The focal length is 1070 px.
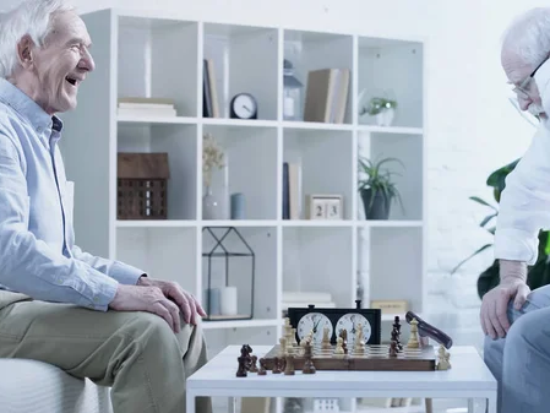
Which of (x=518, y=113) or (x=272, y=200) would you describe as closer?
(x=272, y=200)

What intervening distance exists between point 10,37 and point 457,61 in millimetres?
3102

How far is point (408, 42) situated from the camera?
4.67 metres

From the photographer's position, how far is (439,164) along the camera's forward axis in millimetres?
5247

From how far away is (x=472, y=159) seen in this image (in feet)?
17.6

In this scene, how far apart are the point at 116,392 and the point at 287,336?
15.4 inches

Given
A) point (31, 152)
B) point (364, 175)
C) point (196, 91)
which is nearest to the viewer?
point (31, 152)

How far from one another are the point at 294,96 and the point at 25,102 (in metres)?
2.03

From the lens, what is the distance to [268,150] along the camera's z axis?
14.3 feet

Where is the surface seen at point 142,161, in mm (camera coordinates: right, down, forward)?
(-511, -175, 4124)

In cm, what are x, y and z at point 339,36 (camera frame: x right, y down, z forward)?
(28, -72, 451)

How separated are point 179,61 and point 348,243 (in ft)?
3.39

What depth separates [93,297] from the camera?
235 centimetres

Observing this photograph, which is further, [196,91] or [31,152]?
[196,91]

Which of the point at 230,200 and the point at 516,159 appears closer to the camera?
the point at 230,200

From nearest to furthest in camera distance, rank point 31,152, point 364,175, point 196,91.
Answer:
1. point 31,152
2. point 196,91
3. point 364,175

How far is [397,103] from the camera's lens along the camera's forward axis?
15.6ft

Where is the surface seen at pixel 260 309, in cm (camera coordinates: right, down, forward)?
(-6, 42, 437)

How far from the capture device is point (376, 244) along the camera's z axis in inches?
191

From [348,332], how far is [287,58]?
245cm

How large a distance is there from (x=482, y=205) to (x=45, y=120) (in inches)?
126

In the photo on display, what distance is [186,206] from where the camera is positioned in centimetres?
422

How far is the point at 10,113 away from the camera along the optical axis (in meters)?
2.54
